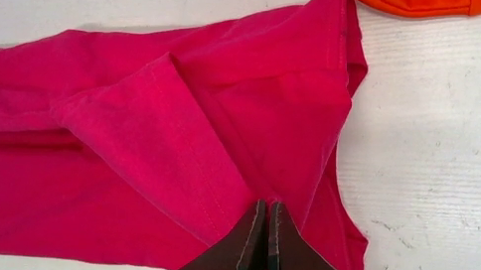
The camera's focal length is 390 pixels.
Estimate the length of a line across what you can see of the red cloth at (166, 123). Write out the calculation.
Physical span ≈ 20.8 cm
Edge pixels: (165, 267), (167, 31)
Span in the image = sqrt((167 - 165)^2 + (267 - 31)^2) = 236 px
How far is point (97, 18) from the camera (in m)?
0.332
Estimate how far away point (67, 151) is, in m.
0.368
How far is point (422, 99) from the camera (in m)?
0.281
